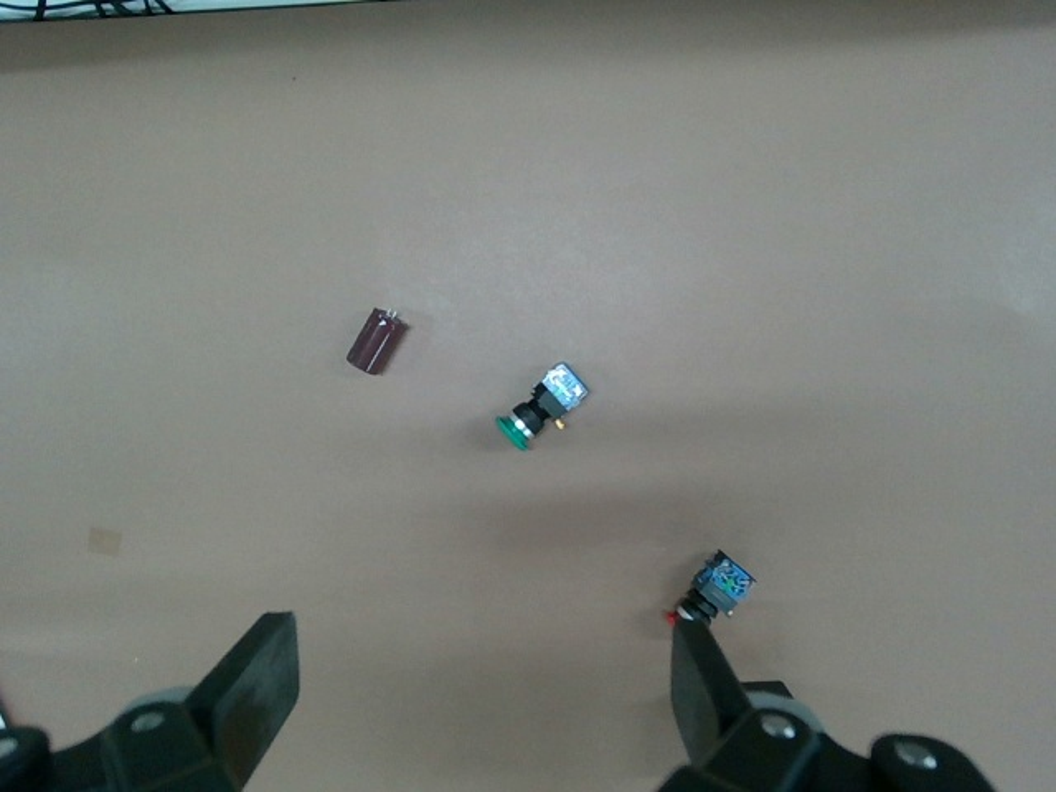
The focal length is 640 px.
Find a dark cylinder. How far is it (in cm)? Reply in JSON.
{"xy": [383, 330], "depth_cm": 53.5}
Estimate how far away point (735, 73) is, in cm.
52.9
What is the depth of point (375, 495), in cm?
57.2
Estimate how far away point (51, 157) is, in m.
0.553
